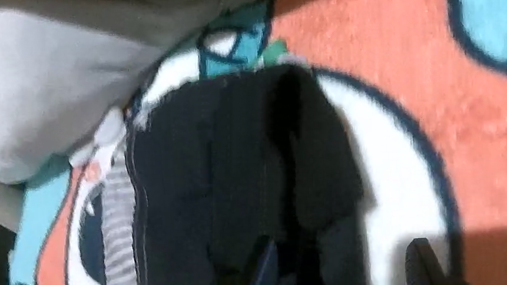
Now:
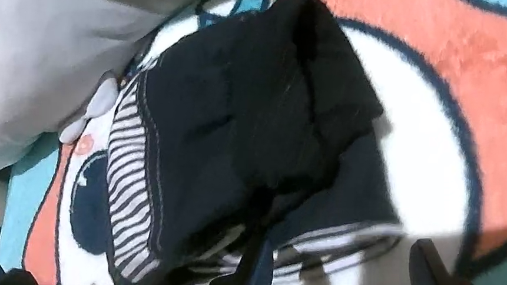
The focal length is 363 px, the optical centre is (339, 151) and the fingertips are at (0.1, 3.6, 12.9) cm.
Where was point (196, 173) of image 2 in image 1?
[178, 244]
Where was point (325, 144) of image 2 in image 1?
[300, 230]
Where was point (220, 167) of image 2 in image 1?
[200, 242]
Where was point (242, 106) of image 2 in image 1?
[221, 183]
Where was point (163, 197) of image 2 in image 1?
[147, 263]
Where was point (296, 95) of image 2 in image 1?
[273, 177]
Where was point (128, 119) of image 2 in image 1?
[119, 176]
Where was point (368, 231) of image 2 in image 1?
out of view
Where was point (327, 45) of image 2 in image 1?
[311, 116]
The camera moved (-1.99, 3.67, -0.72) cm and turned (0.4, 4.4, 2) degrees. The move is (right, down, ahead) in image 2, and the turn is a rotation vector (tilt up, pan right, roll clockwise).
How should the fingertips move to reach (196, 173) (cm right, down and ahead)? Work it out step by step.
Same point in image 1: (178, 244)
Lens distortion: too large to triangulate
Depth ≈ 14.3 cm
Right of the camera ≈ -5.9 cm
Down from the camera ≈ 0.9 cm
Offset = (right, down, depth) - fingertips = (-5.9, 0.9, 14.3) - (0.1, 3.6, 12.9) = (-6.0, -2.7, 1.4) cm
Between the fingers? no
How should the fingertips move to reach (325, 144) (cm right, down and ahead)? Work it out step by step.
Same point in image 1: (300, 230)
Lens distortion: small
Corrected for the turn = (300, 230) rotated by (-0.4, -4.4, -2) degrees = (274, 235)
Disparity in y = 235 - 144 = 91 px
Pixels from centre = 235 - 151 = 84 px
Depth = (focal length · move down - pixels from centre · move ahead) / disparity = (363 · 3.67 - 84 · (-0.72)) / 91 = (1332.21 - (-60.48)) / 91 = 1392.69 / 91 = 15.3 cm
Right of the camera = (x - centre x) · depth / focal length = (325 - 339) · 15.3 / 363 = -0.6 cm
Down from the camera = (y - centre y) · depth / focal length = (144 - 151) · 15.3 / 363 = -0.3 cm
Offset = (right, down, depth) - fingertips = (-0.6, -0.3, 15.3) - (0.1, 3.6, 12.9) = (-0.7, -3.9, 2.4) cm
Between the fingers? no
